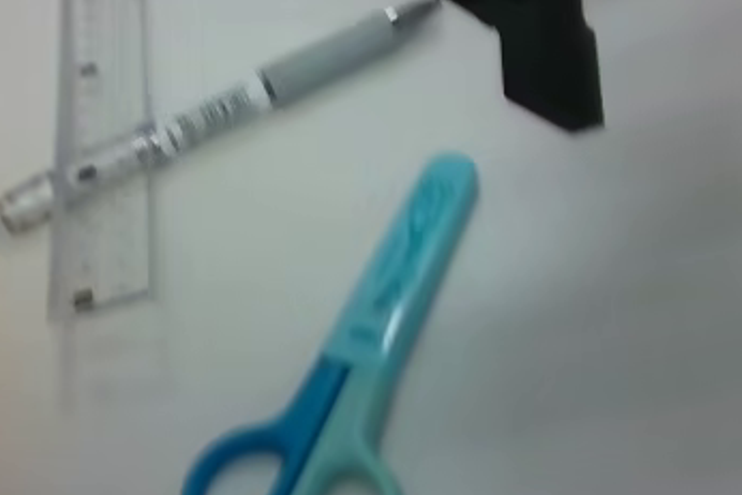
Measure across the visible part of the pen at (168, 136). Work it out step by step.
Real span ≈ 13.8 cm
Opposite edges: (0, 218), (435, 9)
Span in the image = √((435 - 0)² + (218 - 9)²) = 483 px
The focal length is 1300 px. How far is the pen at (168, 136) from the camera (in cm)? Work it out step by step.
Depth = focal length × real span / span in the image = 1300 × 13.8 / 483 = 37.1 cm
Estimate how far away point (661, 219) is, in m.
0.32
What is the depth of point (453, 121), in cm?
35.5
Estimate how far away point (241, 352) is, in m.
0.33
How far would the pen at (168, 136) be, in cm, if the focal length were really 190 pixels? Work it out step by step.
Depth = focal length × real span / span in the image = 190 × 13.8 / 483 = 5.4 cm
